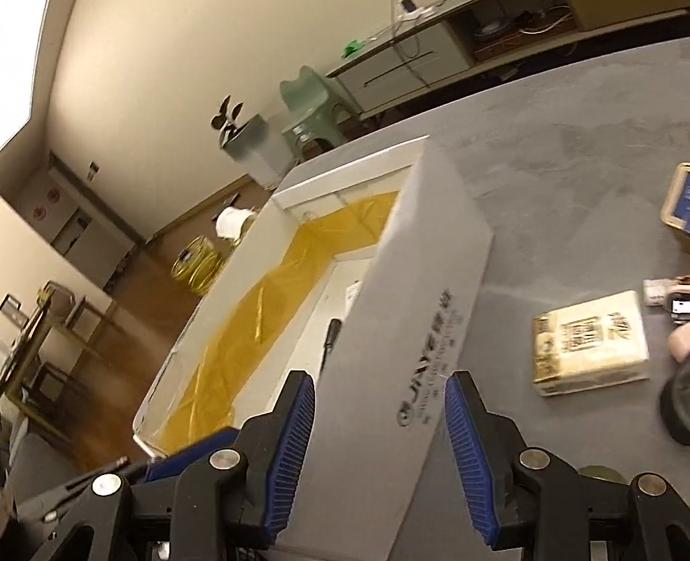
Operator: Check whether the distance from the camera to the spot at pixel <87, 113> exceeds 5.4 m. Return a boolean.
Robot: false
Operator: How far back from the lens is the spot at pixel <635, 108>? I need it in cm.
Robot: 33.0 cm
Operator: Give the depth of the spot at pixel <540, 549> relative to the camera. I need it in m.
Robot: 0.051 m
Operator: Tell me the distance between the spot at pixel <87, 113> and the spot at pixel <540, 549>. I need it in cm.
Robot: 461.7 cm
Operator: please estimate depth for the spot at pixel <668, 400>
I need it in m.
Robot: 0.162 m
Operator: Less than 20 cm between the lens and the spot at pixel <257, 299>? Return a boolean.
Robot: false
